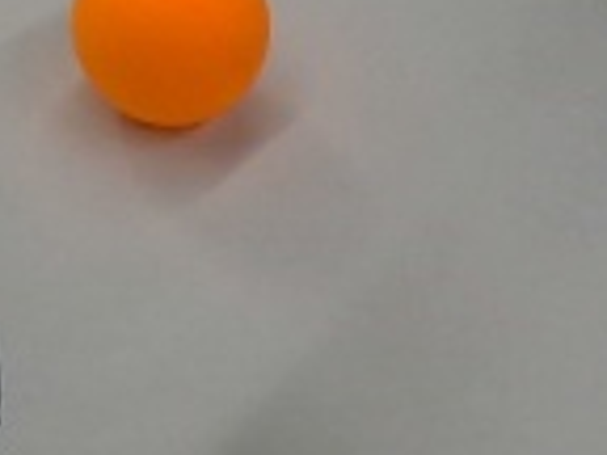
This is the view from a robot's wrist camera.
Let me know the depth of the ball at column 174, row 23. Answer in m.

0.175

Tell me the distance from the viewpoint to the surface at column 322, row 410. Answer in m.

0.166

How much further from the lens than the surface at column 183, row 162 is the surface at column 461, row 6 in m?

0.046

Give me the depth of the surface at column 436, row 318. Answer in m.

0.182

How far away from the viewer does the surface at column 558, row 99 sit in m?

0.226

